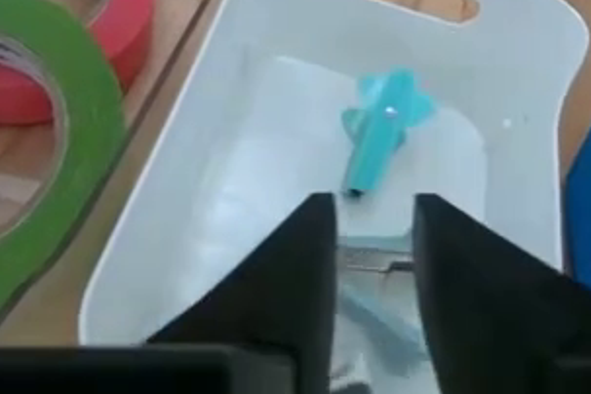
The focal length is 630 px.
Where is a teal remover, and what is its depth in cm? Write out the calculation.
Position in the image: (377, 133)
Edges: (347, 162), (413, 75)
Size in the image = √((413 - 347)² + (162 - 75)²) = 109 px
True size ≈ 4.5 cm
Distance = focal length · true size / size in the image = 630 · 4.5 / 109 = 26.0 cm
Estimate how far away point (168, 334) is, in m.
0.061
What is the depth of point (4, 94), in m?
0.237
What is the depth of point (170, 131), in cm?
18.4
